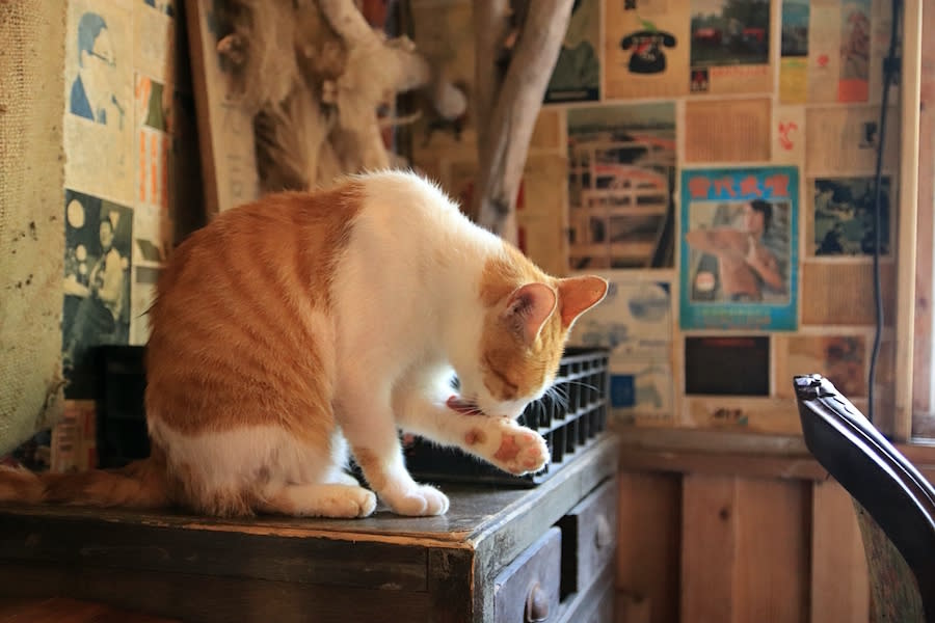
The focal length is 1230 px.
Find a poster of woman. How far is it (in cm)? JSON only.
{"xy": [739, 248], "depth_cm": 200.3}
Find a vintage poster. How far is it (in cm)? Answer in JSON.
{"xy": [95, 282], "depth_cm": 163.5}
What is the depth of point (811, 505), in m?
1.977
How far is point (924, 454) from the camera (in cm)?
187.8
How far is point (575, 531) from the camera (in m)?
1.623
